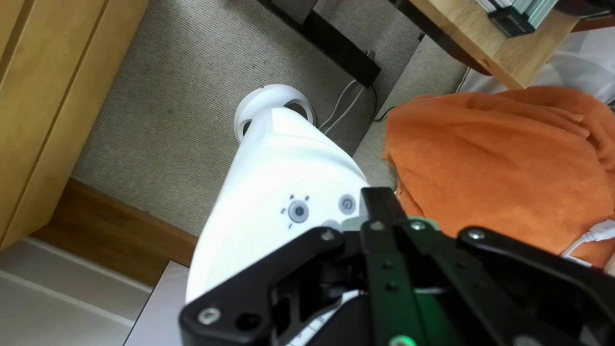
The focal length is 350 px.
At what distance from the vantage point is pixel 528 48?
395 millimetres

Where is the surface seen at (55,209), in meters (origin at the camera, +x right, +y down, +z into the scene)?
(-0.797, 0.110, 1.110)

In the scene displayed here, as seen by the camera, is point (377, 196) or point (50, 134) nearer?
point (377, 196)

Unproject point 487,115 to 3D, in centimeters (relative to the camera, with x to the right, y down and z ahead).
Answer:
(26.7, -8.9, 52.8)

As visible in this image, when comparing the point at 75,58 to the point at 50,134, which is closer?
the point at 75,58

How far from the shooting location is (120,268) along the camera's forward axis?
1158 mm

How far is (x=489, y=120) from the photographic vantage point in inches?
20.70

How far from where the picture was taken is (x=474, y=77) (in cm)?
65.7

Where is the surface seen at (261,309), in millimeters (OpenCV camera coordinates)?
(-12, 34, 89)

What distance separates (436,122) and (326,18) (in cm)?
62.8

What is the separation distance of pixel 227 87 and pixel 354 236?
1.058 metres

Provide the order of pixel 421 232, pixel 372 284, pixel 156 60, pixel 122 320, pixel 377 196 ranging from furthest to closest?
pixel 156 60
pixel 122 320
pixel 377 196
pixel 421 232
pixel 372 284

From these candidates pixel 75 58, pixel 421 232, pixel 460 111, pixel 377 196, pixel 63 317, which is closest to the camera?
pixel 421 232

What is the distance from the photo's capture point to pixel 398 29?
1104mm

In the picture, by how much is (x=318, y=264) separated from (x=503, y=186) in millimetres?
468

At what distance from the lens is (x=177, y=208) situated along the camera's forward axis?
119.0cm

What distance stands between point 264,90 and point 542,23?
2.617 ft

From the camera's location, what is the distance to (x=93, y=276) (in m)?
1.086

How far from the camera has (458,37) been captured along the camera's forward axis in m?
0.400

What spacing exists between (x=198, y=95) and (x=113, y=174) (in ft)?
1.225

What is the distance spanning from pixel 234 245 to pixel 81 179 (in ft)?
3.767

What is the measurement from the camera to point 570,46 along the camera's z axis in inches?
20.22

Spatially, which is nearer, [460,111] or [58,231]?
[460,111]
